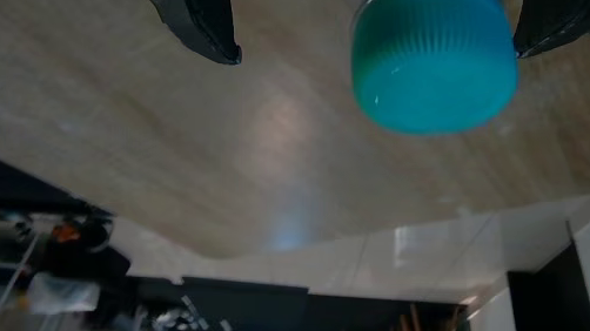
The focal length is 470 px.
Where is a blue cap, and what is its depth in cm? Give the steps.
Pixel: (435, 53)
Opposite edges: (352, 60), (512, 46)
Apparent size = sqrt((512 - 352)^2 + (60 - 46)^2) = 161 px
Actual size ≈ 3.0 cm
Distance = focal length * actual size / apparent size = 470 * 3.0 / 161 = 8.8 cm
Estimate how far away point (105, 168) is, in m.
0.582
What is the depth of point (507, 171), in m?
0.520
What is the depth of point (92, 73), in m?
0.421
